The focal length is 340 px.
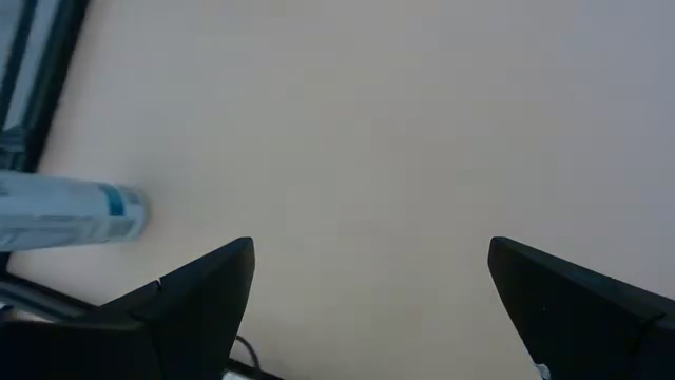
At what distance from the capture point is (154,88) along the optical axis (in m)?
0.346

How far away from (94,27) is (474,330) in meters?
0.485

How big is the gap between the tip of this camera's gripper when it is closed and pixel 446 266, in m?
0.203

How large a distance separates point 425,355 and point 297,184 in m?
0.186

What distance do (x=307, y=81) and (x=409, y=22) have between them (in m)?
0.108

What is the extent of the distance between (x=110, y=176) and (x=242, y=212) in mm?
148

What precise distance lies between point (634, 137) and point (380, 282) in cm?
24.1

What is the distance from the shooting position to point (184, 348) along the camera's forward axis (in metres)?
0.068

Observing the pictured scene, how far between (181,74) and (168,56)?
0.086 ft

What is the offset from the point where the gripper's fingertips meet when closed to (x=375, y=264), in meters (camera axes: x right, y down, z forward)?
(0.021, 0.043, 0.191)

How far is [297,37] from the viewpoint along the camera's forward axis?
327mm

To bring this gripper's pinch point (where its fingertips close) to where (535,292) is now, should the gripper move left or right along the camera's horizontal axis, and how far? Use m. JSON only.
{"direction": "right", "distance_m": 0.039}

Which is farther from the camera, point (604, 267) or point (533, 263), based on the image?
point (604, 267)

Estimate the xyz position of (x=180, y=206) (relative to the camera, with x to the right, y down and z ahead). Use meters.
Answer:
(-0.156, 0.013, 0.331)

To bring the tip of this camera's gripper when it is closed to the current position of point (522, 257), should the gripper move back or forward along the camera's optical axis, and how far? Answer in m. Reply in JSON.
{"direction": "back", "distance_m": 0.020}

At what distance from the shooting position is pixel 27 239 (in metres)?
0.235

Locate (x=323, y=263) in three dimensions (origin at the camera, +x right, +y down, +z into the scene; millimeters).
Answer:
(-16, 63, 307)

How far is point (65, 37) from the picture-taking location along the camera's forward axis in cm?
35.5

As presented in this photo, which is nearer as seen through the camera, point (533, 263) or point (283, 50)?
point (533, 263)

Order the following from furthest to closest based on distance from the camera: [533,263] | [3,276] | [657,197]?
[3,276] → [657,197] → [533,263]

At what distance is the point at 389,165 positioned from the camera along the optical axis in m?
0.305

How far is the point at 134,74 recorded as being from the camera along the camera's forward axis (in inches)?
13.82

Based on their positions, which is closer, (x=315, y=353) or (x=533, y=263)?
(x=533, y=263)

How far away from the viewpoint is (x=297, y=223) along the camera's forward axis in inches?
12.32

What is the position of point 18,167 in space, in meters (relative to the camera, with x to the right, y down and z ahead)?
(-0.328, -0.027, 0.344)

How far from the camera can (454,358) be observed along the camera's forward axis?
0.935 feet

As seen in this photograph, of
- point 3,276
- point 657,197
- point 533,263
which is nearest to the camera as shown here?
point 533,263
